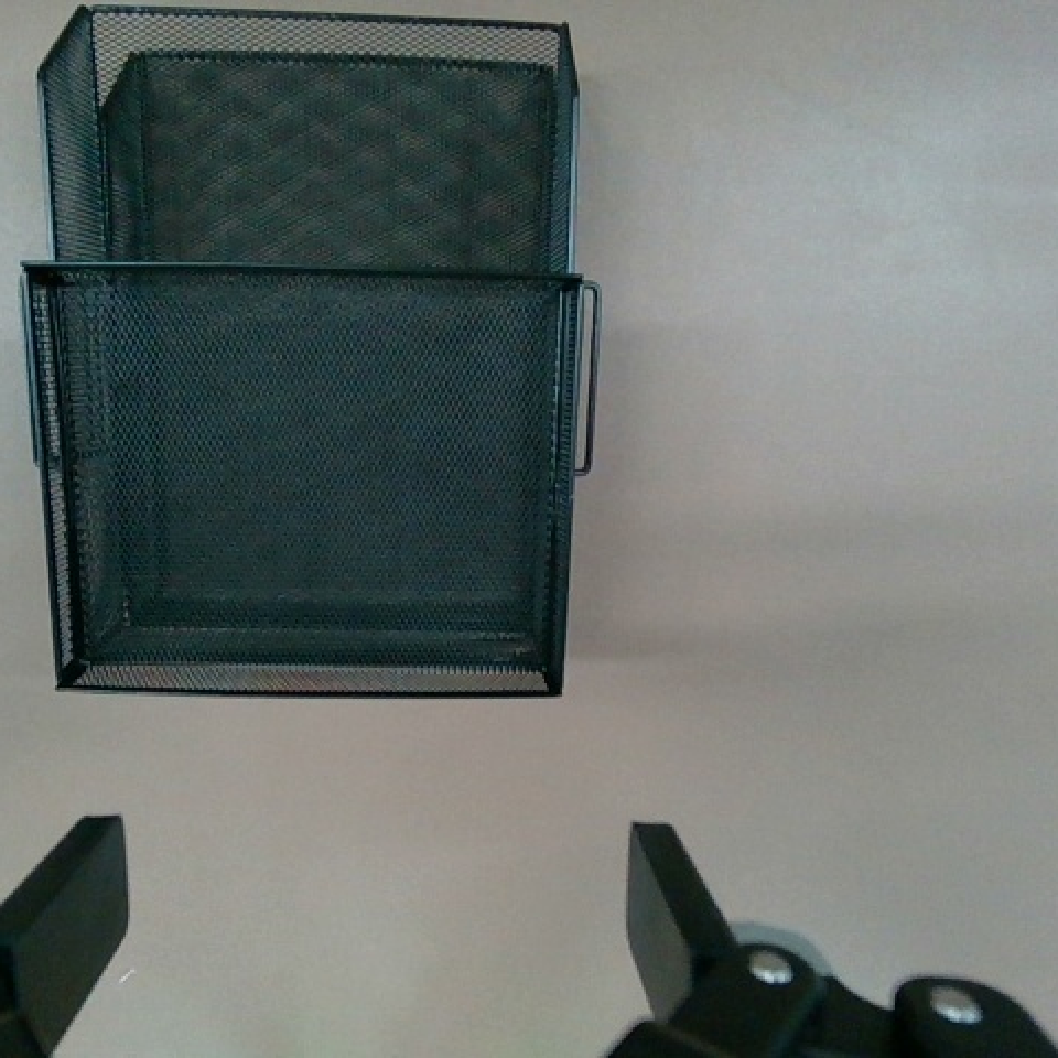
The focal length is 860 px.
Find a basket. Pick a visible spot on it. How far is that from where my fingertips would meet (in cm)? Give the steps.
Where the fingertips would meet: at (385, 843), depth ≈ 16.4 cm
Basket: at (307, 309), depth ≈ 41.1 cm
Ahead = object depth - fingertip depth = 41.1 - 16.4 = 24.7 cm
Right of the fingertips ≈ -5.4 cm
Down from the fingertips ≈ -16.7 cm
Distance = sqrt(ahead^2 + right^2 + down^2) = sqrt(24.7^2 + (-5.4)^2 + (-16.7)^2) = 30.3 cm
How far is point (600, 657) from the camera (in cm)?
57.0
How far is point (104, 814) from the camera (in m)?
0.586
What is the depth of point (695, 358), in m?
0.531
